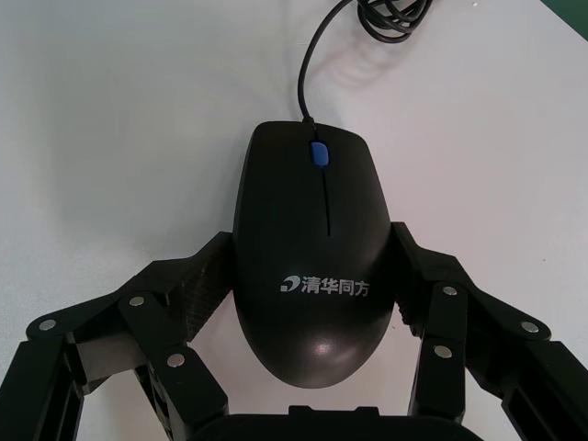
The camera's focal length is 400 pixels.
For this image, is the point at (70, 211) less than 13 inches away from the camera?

yes

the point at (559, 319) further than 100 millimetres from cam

yes

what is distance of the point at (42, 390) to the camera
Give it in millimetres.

about 79 millimetres

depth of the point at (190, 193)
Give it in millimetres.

about 180 millimetres

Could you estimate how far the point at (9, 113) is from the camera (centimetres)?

about 16.6 centimetres

